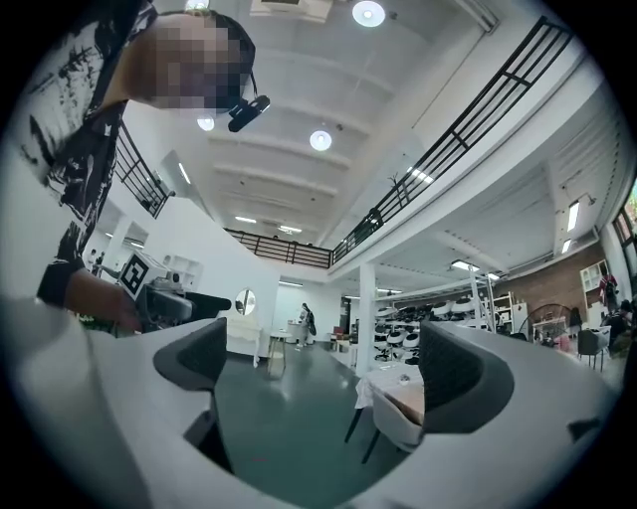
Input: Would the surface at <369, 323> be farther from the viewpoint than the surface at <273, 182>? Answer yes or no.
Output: No
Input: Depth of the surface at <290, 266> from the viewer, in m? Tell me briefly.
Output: The camera is separated from the surface at <290, 266> by 5.50m.
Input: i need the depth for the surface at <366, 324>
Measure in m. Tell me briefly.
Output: Along the camera's viewing axis, the surface at <366, 324> is 2.79m out.
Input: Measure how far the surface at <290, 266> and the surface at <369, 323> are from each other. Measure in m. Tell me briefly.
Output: The direct distance between the surface at <290, 266> and the surface at <369, 323> works out to 3.55m.
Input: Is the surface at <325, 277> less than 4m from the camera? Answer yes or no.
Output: No
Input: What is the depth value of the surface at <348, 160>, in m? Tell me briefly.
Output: The estimated depth of the surface at <348, 160> from the camera is 5.15m.
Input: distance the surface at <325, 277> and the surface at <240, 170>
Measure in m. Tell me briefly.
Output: The 3D distance between the surface at <325, 277> and the surface at <240, 170> comes to 5.88m.
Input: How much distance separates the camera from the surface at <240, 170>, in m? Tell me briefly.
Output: The camera is separated from the surface at <240, 170> by 5.69m.
